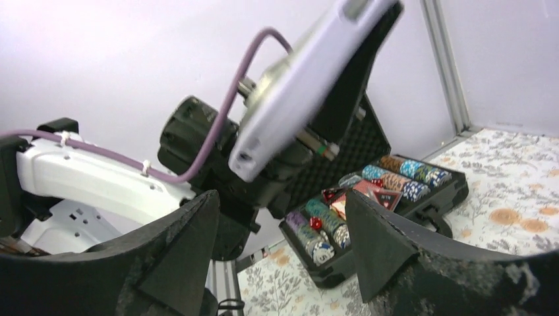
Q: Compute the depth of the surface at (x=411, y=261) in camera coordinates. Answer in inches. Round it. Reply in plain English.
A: I'd say 3in.
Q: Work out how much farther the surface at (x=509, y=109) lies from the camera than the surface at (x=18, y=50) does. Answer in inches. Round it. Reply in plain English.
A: 4in behind.
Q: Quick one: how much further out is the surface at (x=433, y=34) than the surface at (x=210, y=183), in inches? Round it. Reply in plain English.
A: 17in.
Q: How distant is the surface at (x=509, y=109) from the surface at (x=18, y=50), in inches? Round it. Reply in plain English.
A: ~41in
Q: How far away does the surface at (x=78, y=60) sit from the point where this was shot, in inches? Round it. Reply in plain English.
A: About 22in.
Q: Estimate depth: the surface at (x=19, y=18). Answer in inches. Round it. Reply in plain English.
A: I'd say 21in.
